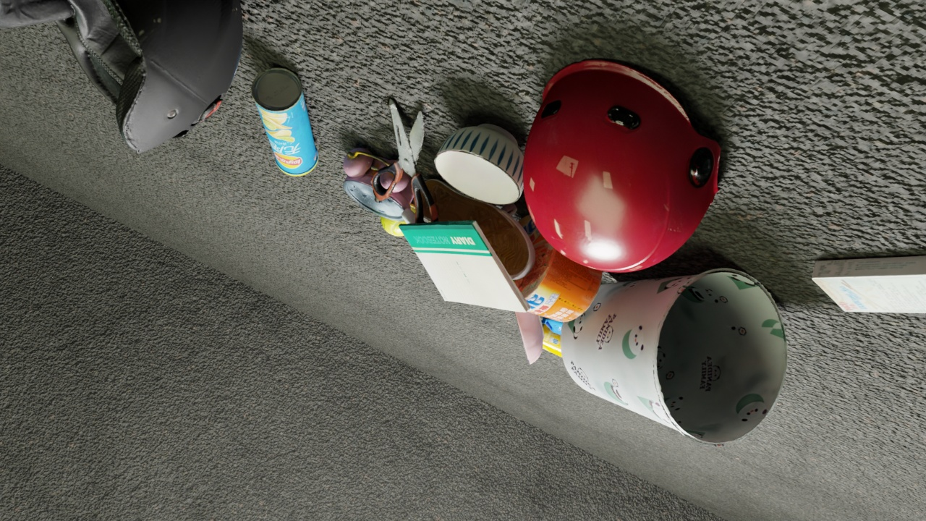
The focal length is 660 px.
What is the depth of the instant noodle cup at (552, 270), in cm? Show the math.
Opposite edges: (520, 222), (600, 284)
Actual span across the line of sight ≈ 15.1 cm
Apparent span = √((600 - 520)² + (284 - 222)²) = 101 px
Depth = focal length × actual span / apparent span = 660 × 15.1 / 101 = 98.7 cm
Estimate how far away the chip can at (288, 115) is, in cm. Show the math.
Opposite edges: (270, 68), (306, 174)
Actual span across the line of sight ≈ 17.1 cm
Apparent span = √((306 - 270)² + (174 - 68)²) = 112 px
Depth = focal length × actual span / apparent span = 660 × 17.1 / 112 = 100.8 cm
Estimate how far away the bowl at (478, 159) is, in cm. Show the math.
Opposite edges: (434, 164), (523, 164)
Actual span across the line of sight ≈ 11.1 cm
Apparent span = 523 - 434 = 89 px
Depth = focal length × actual span / apparent span = 660 × 11.1 / 89 = 82.3 cm
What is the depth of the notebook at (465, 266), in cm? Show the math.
Opposite edges: (401, 226), (527, 311)
Actual span across the line of sight ≈ 21.8 cm
Apparent span = √((527 - 401)² + (311 - 226)²) = 152 px
Depth = focal length × actual span / apparent span = 660 × 21.8 / 152 = 94.7 cm
